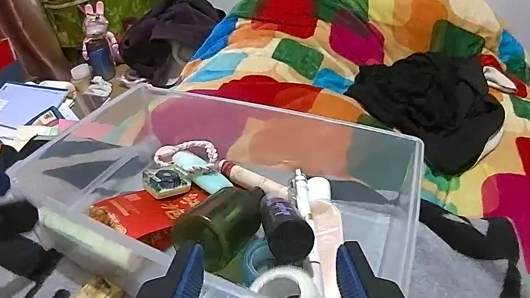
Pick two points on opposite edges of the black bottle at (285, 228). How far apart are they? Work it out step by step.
Physical span ≈ 2.4 cm
Opposite edges: (264, 235), (307, 222)
Span in the image = √((307 - 264)² + (235 - 222)²) = 45 px
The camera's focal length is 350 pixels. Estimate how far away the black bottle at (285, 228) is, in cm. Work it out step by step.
Depth = focal length · physical span / span in the image = 350 · 2.4 / 45 = 18.7 cm
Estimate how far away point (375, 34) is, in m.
0.750
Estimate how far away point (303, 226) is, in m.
0.185
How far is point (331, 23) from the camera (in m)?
0.744
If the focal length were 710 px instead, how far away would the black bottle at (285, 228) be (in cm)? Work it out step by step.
Depth = focal length · physical span / span in the image = 710 · 2.4 / 45 = 37.9 cm
